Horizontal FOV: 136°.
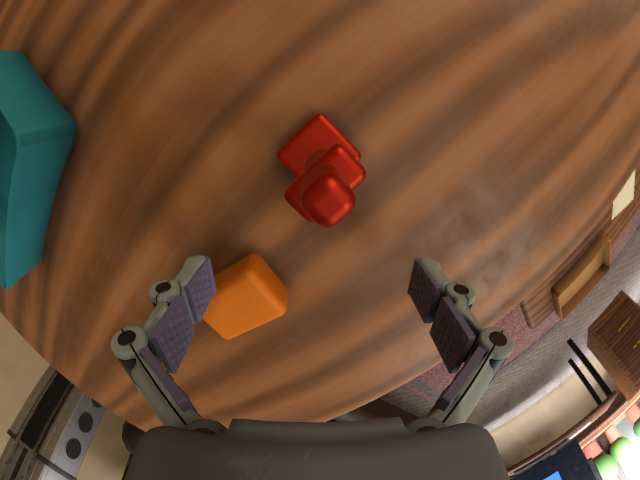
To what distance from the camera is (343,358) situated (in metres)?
0.211

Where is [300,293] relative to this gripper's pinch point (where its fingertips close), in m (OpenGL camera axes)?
(-0.009, -0.018, -0.041)

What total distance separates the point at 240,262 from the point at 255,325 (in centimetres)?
4.0

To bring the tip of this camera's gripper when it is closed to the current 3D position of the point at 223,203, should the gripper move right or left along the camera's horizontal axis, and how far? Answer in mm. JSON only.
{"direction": "left", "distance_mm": 53}

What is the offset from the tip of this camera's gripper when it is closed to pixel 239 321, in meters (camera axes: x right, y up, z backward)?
(-0.046, -0.032, -0.017)

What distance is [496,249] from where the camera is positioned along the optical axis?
0.558 feet

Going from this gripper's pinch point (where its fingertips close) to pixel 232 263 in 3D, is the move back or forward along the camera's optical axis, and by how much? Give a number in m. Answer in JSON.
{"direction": "forward", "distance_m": 0.029}

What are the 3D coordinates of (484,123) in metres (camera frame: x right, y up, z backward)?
(0.100, 0.071, -0.131)

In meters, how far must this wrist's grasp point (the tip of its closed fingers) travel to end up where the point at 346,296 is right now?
0.052

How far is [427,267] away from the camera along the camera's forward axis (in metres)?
0.125

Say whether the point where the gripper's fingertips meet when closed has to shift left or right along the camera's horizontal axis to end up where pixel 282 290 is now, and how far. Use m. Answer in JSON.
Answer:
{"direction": "left", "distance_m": 0.019}

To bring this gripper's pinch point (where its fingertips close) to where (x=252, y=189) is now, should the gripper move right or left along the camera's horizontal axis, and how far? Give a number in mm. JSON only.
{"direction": "left", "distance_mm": 34}

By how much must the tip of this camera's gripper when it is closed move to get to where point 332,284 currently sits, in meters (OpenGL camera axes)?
(0.012, -0.011, -0.038)

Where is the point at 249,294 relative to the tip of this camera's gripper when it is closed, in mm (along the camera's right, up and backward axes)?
(-36, -12, -8)

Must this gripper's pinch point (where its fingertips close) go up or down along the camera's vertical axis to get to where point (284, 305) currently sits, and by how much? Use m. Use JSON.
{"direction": "down", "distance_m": 0.021}

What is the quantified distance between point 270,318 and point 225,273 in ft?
0.127

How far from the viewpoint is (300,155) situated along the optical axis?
0.433ft

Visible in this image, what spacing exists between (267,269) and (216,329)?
2.10 inches

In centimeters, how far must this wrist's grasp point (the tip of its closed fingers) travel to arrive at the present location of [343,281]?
4.3

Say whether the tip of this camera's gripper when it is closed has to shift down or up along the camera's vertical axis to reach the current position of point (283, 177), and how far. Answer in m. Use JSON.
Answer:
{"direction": "up", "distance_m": 0.053}
